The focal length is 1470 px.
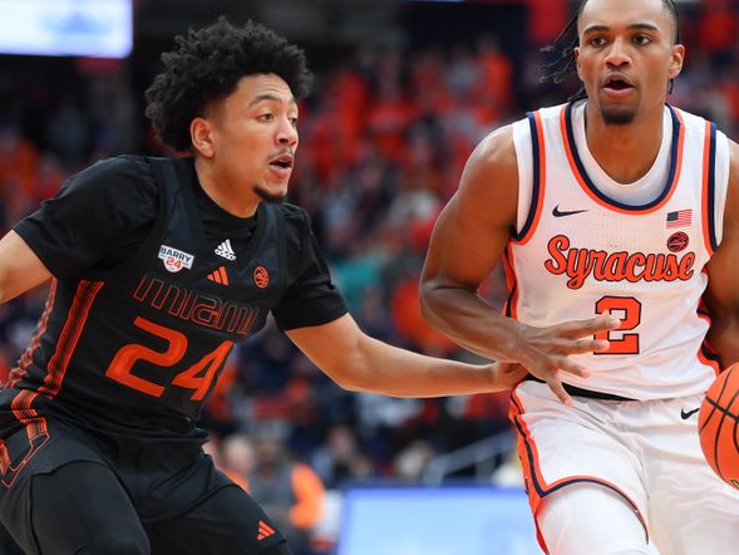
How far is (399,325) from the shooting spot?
46.9 feet

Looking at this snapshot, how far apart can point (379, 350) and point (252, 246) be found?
0.69 meters

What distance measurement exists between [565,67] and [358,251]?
10.6 metres

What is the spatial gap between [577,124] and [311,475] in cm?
711

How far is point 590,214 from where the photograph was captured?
176 inches

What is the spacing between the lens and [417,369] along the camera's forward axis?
5.03 m

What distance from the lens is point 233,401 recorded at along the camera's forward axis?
1312 cm

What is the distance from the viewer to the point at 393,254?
15061 mm

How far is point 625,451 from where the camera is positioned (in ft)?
14.5

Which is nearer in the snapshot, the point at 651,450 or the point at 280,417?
the point at 651,450

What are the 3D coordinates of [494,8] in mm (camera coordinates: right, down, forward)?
(1748, -3752, 20443)

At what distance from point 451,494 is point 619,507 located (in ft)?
19.0

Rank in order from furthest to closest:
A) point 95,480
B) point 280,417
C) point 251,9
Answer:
point 251,9
point 280,417
point 95,480

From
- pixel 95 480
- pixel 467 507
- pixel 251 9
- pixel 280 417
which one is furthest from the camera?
pixel 251 9

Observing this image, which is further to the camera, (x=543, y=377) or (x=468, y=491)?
(x=468, y=491)

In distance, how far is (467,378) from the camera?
493 centimetres

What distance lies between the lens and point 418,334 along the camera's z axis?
14.1 meters

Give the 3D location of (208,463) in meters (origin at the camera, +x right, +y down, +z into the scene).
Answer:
(-0.50, 0.58, 4.64)

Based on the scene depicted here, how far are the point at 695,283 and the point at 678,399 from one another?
37 centimetres

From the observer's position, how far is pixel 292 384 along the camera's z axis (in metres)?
13.5

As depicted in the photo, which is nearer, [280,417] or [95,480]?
[95,480]

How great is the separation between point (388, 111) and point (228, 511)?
13848 millimetres

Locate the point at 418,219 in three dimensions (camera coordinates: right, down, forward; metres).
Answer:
(0.53, -0.63, 15.89)
